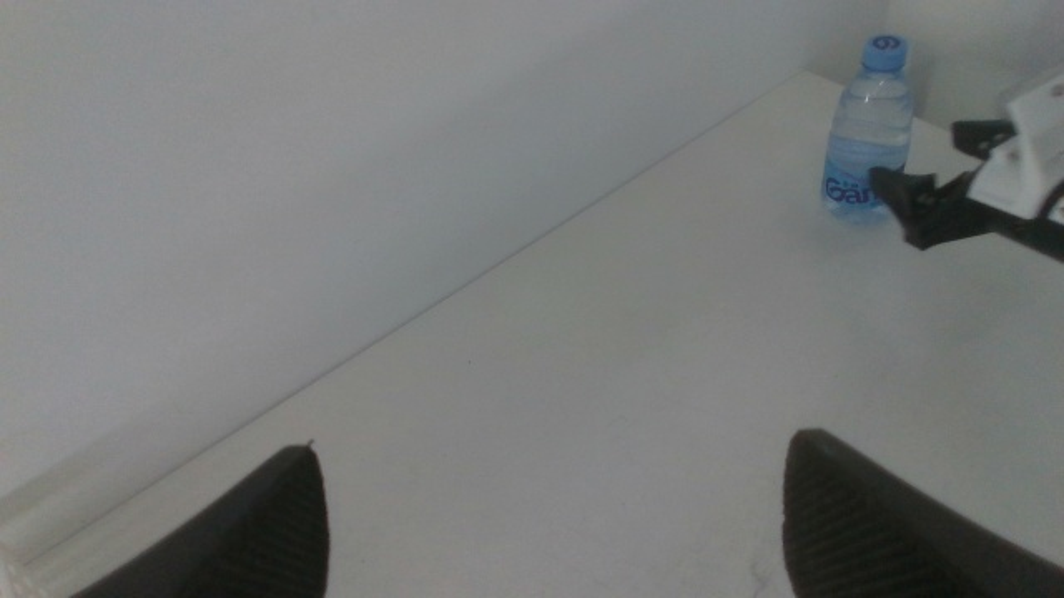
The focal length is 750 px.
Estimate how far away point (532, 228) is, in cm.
74.3
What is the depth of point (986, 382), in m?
0.55
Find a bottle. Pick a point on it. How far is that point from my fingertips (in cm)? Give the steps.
Where the fingertips would meet: pixel (556, 495), depth ≈ 11.9 cm
Bottle: pixel (873, 113), depth ≈ 59.6 cm
Ahead = object depth − fingertip depth = 59.6 − 11.9 = 47.7 cm
Right of the fingertips ≈ 26.5 cm
Down from the fingertips ≈ -17.8 cm
Total distance = √(ahead² + right² + down²) = √(47.7² + 26.5² + (-17.8)²) = 57.4 cm
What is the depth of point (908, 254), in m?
0.65
